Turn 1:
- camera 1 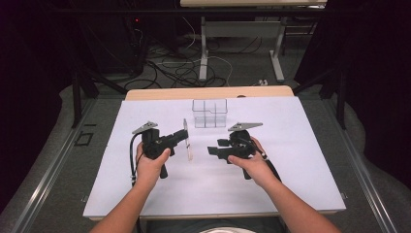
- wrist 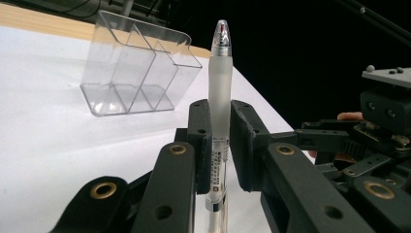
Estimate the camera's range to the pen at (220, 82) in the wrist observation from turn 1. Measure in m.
0.098
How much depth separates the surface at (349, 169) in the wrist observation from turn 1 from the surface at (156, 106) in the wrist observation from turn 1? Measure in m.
0.145
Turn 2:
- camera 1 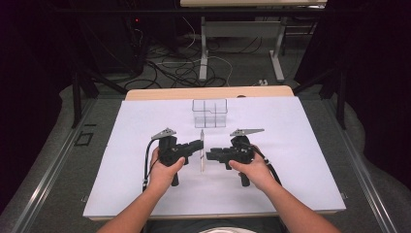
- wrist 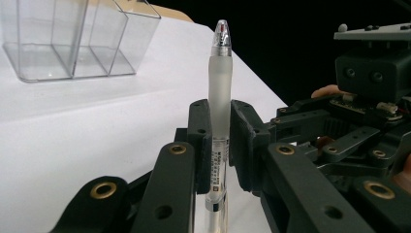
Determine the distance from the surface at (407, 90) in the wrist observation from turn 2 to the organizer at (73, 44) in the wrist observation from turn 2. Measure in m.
0.271
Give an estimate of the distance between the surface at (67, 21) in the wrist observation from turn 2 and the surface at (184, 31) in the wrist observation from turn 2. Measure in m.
0.321
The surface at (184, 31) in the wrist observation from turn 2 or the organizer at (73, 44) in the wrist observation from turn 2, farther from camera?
surface at (184, 31) in the wrist observation from turn 2
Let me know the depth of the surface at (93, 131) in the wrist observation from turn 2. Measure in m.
0.201
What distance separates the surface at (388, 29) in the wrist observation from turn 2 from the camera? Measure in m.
0.137
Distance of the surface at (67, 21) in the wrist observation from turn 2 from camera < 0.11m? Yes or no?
No.
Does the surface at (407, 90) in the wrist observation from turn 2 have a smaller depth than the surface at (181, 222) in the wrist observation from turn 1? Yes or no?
No.
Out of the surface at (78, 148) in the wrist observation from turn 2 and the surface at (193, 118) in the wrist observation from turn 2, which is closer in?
surface at (193, 118) in the wrist observation from turn 2
